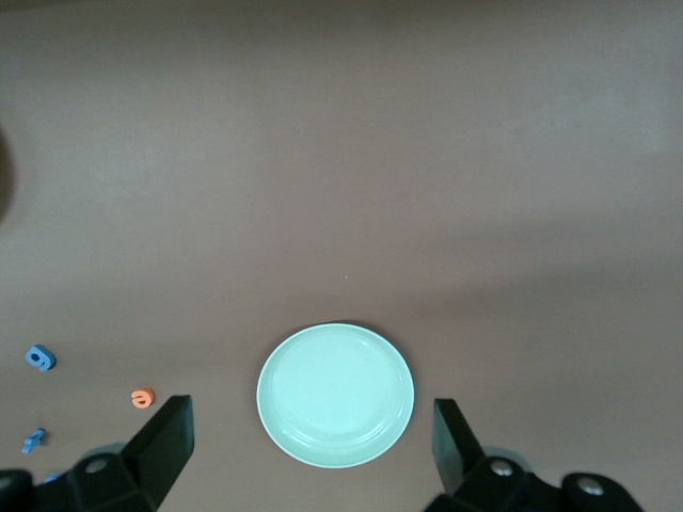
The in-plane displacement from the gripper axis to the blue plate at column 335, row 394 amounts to 0.003 meters to the right and 0.163 meters down.
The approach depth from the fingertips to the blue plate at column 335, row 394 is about 0.362 meters.
